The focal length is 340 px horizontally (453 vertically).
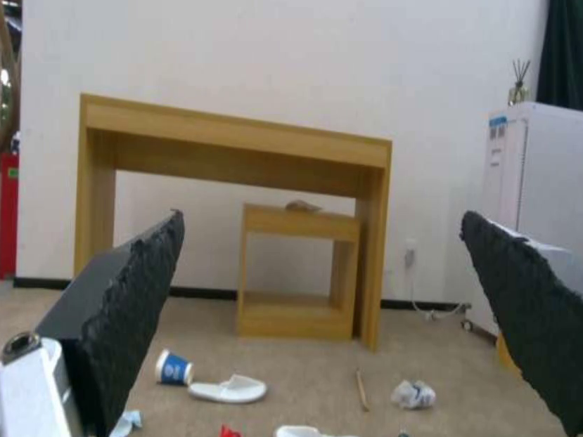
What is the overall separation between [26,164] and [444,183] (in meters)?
2.602

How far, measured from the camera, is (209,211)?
6.847 feet

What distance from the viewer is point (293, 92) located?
212.8cm

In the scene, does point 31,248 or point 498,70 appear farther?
point 498,70

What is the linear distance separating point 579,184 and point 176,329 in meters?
2.188

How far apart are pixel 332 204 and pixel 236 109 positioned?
0.760 m

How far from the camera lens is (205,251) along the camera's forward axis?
2086mm

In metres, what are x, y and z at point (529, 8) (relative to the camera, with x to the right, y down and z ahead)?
(1.714, -1.139, 2.385)

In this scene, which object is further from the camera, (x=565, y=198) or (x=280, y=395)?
(x=565, y=198)

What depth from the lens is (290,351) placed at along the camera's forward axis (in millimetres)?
1521

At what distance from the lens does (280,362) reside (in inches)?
55.63

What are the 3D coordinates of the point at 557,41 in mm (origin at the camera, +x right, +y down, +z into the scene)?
(1930, -966, 2392)

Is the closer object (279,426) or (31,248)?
(279,426)

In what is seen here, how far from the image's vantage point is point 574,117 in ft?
5.718

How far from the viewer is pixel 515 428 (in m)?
1.157

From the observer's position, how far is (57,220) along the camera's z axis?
1921 mm

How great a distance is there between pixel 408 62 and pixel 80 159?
195.6 centimetres

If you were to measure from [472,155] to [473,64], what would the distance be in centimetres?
47.8

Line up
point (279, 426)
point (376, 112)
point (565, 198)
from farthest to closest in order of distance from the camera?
point (376, 112), point (565, 198), point (279, 426)

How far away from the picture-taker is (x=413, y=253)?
2.323m

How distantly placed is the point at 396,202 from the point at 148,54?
1703mm

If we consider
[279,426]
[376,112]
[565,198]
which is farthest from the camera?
[376,112]

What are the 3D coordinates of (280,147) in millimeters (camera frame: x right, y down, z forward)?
(-52, -240, 1521)
